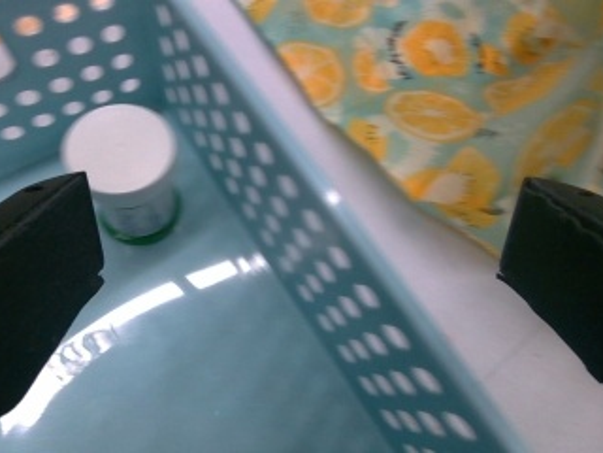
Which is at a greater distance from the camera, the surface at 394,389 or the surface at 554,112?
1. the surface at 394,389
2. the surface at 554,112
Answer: 2
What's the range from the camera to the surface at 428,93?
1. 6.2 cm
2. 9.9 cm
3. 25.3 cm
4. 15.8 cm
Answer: 3
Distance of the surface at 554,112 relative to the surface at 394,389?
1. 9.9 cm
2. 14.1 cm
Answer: 2
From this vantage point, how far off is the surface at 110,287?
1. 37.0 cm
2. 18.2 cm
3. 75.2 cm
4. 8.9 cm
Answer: 2
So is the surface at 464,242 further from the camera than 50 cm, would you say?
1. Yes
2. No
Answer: 2
